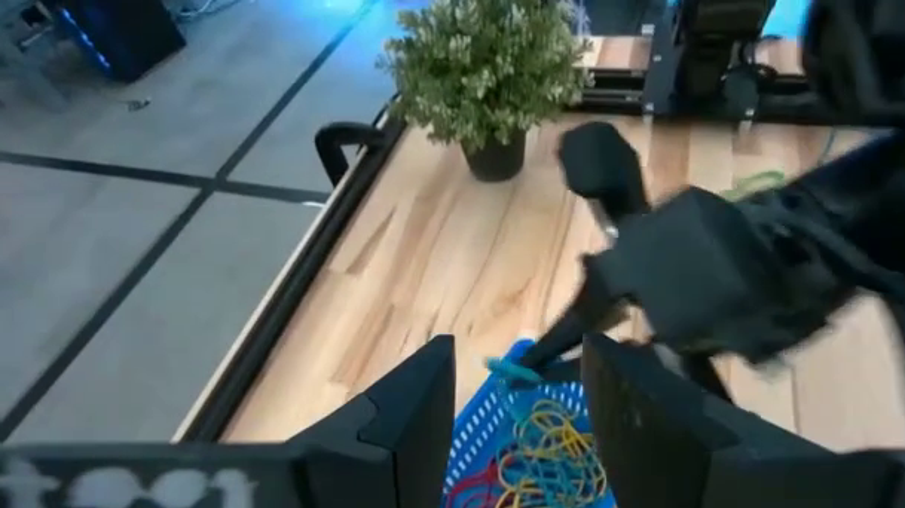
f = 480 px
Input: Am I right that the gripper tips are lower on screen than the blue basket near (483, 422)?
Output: no
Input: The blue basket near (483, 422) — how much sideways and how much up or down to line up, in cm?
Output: left 0.7cm, down 17.3cm
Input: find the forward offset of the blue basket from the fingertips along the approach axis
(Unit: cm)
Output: 20.3cm
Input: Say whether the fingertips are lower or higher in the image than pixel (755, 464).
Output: higher
